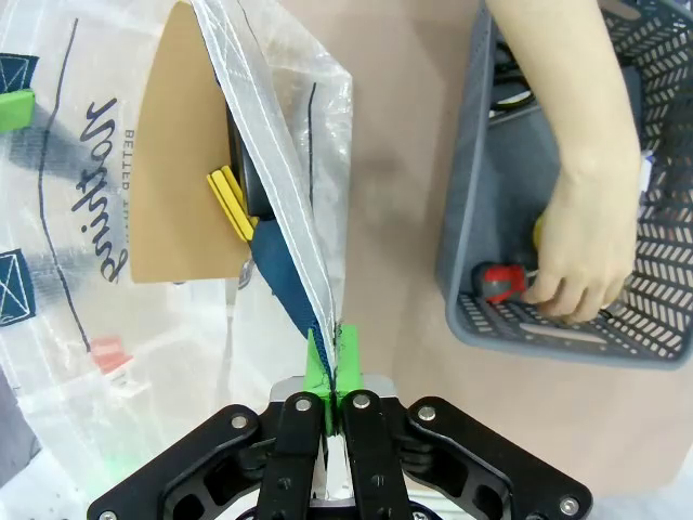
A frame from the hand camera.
- Please give distance of the surface at [274, 427] from the surface at [169, 491].
- I'd say 3.4cm.
- Guess how far the surface at [274, 427] is from the lens.
- 9.9cm or so.
- Quick one: depth of the surface at [169, 491]?
- Around 7.3cm.
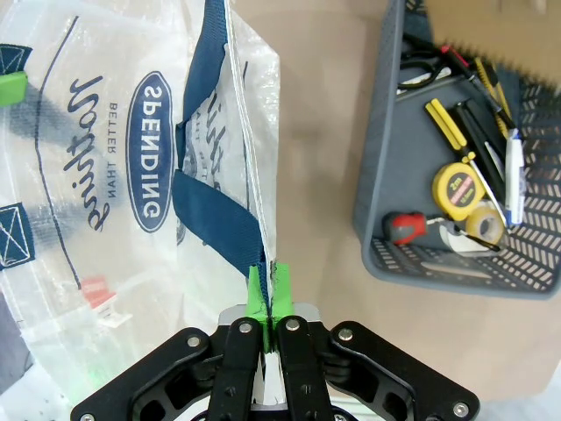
- Please give distance of the surface at [286, 304] from the surface at [294, 189].
- I'd say 25.4cm.
- Guess how far the surface at [286, 304] is from the lens.
- 11.8cm or so.
- Quick one: depth of the surface at [396, 168]?
- Around 35.4cm.
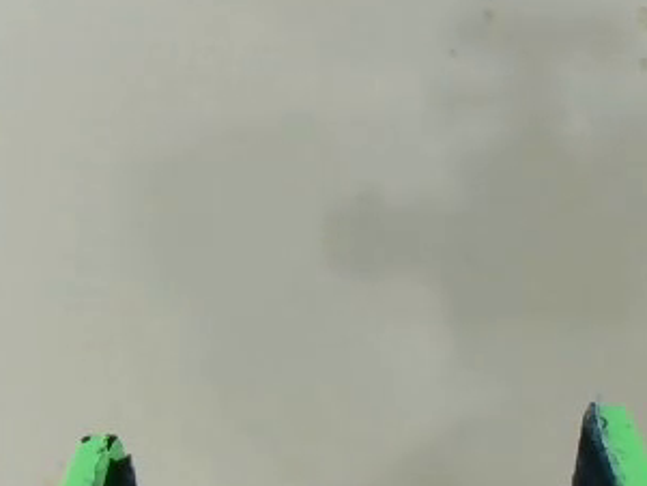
- Please give distance of the surface at [125, 321] from the surface at [263, 370].
- I'd say 9.0cm.
- Guess how far the surface at [263, 370] is from the lens.
- 44.9cm or so.
- Quick one: depth of the surface at [342, 108]?
- Around 40.8cm.
